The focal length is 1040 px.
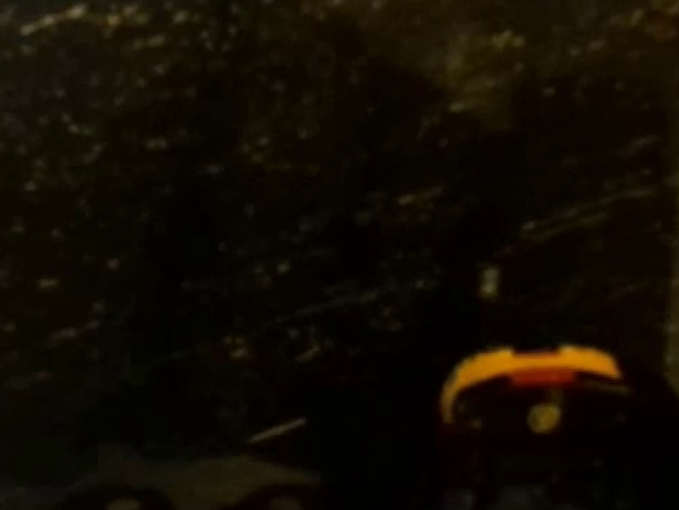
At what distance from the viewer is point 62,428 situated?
157 millimetres

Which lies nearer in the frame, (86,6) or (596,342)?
(86,6)

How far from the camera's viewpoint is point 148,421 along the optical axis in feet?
0.521

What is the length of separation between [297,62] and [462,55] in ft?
0.080

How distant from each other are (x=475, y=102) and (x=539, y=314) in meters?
0.036

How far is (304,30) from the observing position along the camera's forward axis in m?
0.148

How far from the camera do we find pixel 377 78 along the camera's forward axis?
0.152 m

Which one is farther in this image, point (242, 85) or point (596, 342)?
point (596, 342)

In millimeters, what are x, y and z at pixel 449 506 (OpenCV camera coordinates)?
(16, 37, 152)

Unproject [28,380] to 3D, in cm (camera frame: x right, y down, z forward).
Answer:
(-4.7, 1.9, 15.4)

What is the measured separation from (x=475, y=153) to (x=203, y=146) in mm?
40

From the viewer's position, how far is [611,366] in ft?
0.516

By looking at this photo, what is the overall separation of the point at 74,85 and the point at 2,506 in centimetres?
6.6

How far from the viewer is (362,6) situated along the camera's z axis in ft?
0.488

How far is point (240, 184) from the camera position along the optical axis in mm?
152

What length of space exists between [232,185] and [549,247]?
5.1cm

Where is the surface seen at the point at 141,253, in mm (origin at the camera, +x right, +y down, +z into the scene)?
(-29, 0, 152)

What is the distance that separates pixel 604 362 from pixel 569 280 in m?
0.015

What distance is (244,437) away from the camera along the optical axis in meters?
0.162

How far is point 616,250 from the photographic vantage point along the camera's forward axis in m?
0.165
